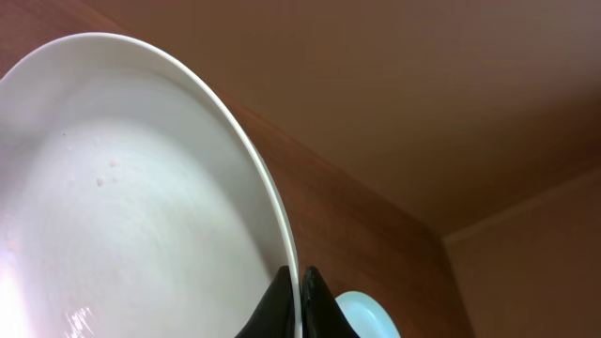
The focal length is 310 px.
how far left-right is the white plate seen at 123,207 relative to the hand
left: 7.5 cm

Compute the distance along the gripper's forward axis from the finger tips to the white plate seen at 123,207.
around 3.9 cm

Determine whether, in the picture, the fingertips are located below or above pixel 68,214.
below

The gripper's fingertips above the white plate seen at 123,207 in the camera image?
no

